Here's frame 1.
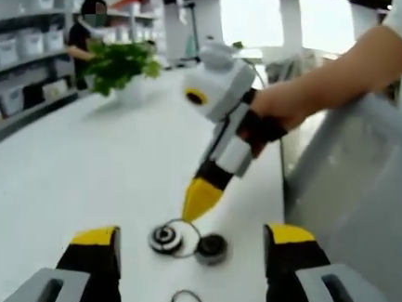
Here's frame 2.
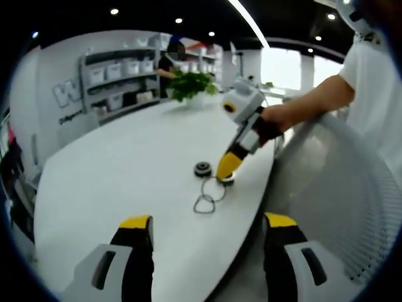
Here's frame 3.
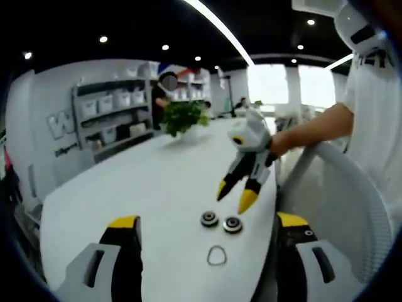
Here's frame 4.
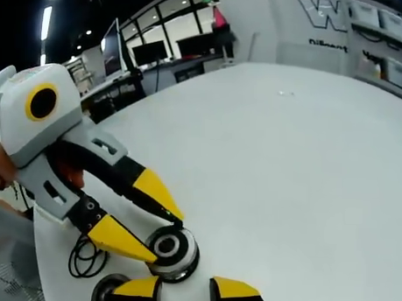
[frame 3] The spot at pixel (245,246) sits twenty-two centimetres from the camera.
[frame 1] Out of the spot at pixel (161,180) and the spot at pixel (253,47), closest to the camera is the spot at pixel (161,180).
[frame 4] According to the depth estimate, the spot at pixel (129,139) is thirty-five centimetres from the camera.
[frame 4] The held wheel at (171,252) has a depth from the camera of eleven centimetres.
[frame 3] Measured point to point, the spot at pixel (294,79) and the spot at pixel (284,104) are one hundred twelve centimetres apart.
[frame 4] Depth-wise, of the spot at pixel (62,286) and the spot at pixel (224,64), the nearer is the spot at pixel (62,286).
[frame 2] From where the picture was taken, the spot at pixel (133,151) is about forty-three centimetres away.
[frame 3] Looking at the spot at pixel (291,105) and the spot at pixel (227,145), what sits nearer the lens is the spot at pixel (227,145).
